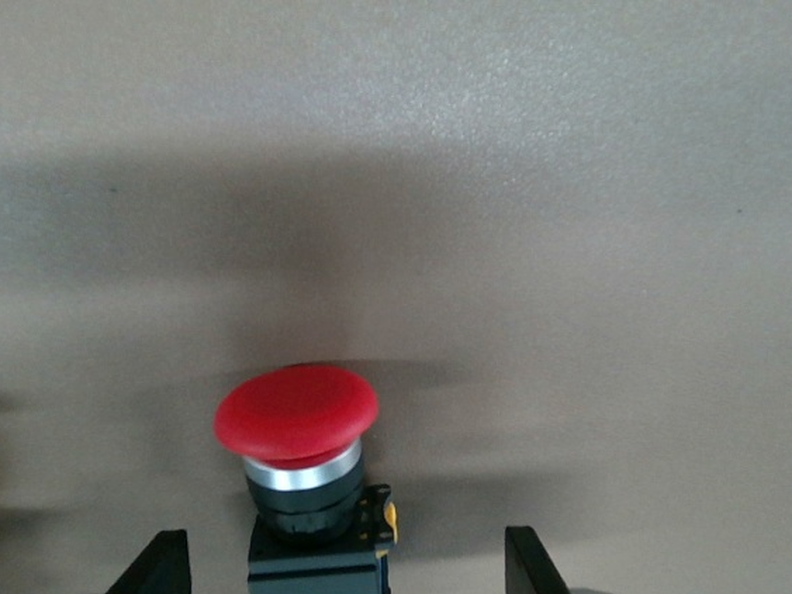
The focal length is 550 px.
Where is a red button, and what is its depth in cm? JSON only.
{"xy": [290, 418], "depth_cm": 12.9}
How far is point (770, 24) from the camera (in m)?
0.125
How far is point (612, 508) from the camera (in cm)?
16.7
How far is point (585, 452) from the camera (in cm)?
16.0
